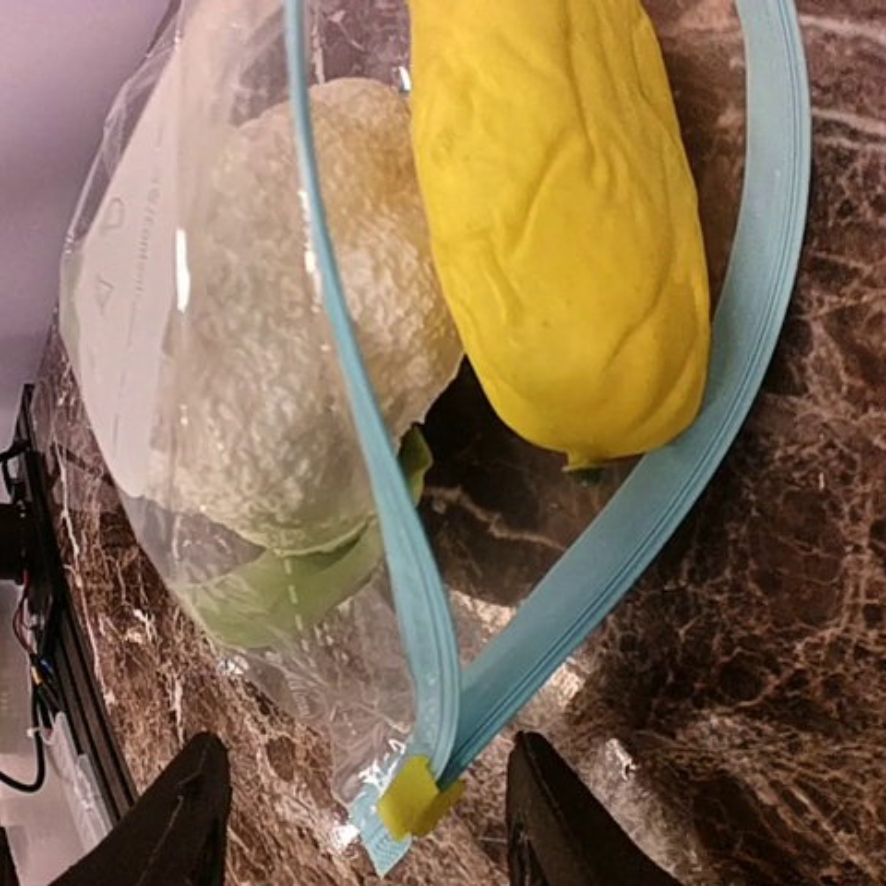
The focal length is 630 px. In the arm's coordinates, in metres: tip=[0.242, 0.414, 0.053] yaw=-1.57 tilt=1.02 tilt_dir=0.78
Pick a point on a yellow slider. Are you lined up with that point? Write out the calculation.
Yellow slider: pixel (416, 800)
Where the gripper would land if it went straight down: (390, 759)
Offset right in the image ~ 0.006 m
Offset up in the image ~ -0.006 m
Image right, in the arm's axes = (cos(yaw), sin(yaw)) = (cos(-1.57), sin(-1.57)) = (0.001, -1.000)
Image up, in the arm's axes = (-sin(yaw), cos(yaw)) = (1.000, 0.001)
Move = offset right * image right + offset up * image up = 0.006 * (0.001, -1.000) + (-0.006) * (1.000, 0.001) = (-0.006, -0.006) m
Target = tip + move = (0.242, 0.414) + (-0.006, -0.006) = (0.236, 0.408) m
Distance to move = sqrt((-0.006)**2 + (-0.006)**2) = 0.008 m
Lined up (within 0.02 m)? 0.008 < 0.02, so yes
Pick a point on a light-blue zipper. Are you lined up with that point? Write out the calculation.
Light-blue zipper: pixel (357, 388)
Where the gripper would land if it went straight down: (390, 759)
Offset right in the image ~ 0.007 m (as if seen from straight overhead; perspective puts the point's pixel left of the landing spot)
Offset up in the image ~ 0.060 m
Image right, in the arm's axes = (cos(yaw), sin(yaw)) = (cos(-1.57), sin(-1.57)) = (0.001, -1.000)
Image up, in the arm's axes = (-sin(yaw), cos(yaw)) = (1.000, 0.001)
Move = offset right * image right + offset up * image up = 0.007 * (0.001, -1.000) + 0.060 * (1.000, 0.001) = (0.060, -0.007) m
Target = tip + move = (0.242, 0.414) + (0.060, -0.007) = (0.302, 0.407) m
Distance to move = sqrt(0.060**2 + (-0.007)**2) = 0.060 m
Lined up (within 0.02 m)? 0.060 >= 0.02, so no
